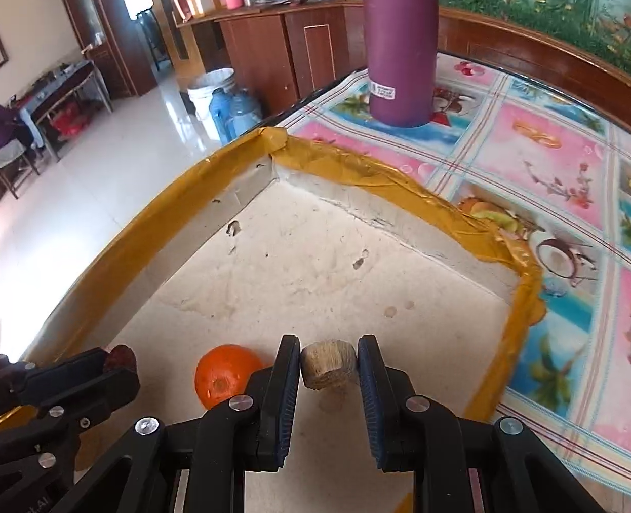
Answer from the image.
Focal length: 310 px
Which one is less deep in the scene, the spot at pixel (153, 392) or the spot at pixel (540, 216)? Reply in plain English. The nearer one is the spot at pixel (153, 392).
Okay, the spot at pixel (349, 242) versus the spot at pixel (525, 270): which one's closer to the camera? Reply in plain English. The nearer one is the spot at pixel (525, 270).
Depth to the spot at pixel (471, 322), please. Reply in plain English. Depth: 14.2 centimetres.
